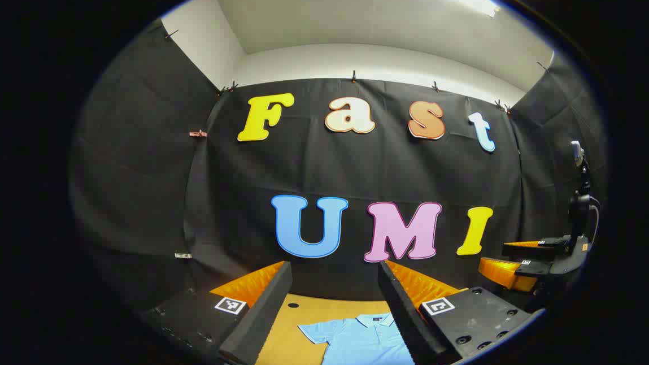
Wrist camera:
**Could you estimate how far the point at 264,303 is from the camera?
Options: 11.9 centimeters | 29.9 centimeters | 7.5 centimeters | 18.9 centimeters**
7.5 centimeters

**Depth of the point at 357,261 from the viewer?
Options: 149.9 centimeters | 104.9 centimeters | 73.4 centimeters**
73.4 centimeters

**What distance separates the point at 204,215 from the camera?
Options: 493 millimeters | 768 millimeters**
768 millimeters

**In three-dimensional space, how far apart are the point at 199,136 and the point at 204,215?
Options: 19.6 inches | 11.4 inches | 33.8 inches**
19.6 inches

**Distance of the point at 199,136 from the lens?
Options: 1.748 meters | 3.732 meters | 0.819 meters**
0.819 meters

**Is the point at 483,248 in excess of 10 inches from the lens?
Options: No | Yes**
Yes

